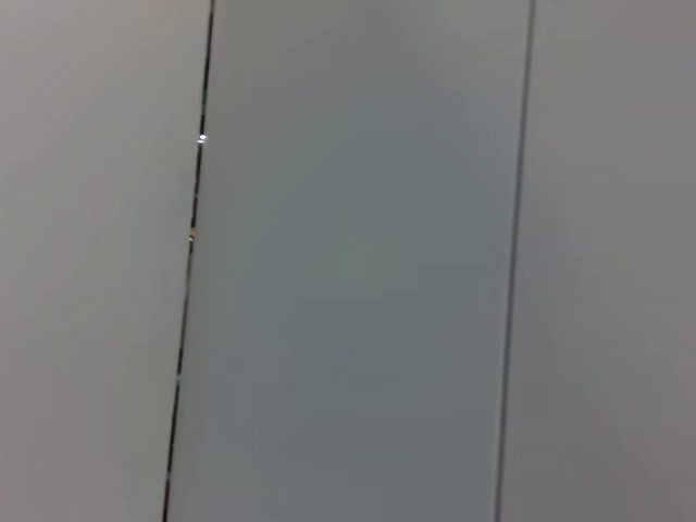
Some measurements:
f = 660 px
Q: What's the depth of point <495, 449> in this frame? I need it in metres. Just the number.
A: 0.349
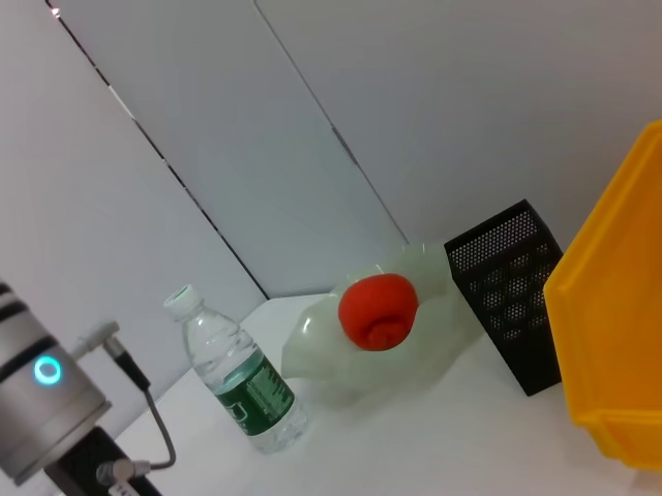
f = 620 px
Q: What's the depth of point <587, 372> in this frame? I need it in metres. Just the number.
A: 0.325
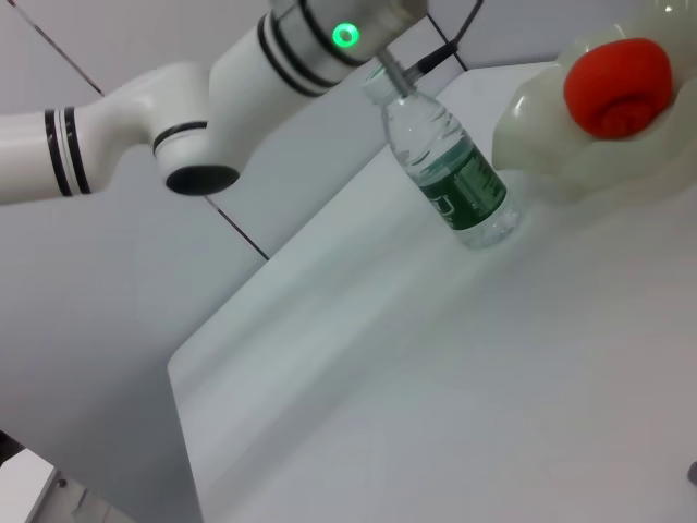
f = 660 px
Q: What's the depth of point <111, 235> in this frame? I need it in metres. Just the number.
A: 0.868
